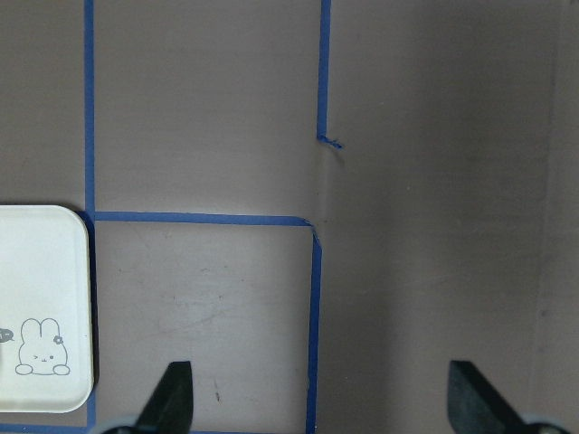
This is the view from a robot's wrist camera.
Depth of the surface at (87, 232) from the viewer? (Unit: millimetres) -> It's about 440 millimetres away.
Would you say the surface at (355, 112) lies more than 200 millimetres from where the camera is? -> Yes.
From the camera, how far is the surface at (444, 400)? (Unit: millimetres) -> About 457 millimetres.
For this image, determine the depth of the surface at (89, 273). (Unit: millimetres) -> The depth is 444 millimetres.
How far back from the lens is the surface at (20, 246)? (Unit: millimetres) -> I'd estimate 442 millimetres.
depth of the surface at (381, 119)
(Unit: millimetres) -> Estimated at 433 millimetres.
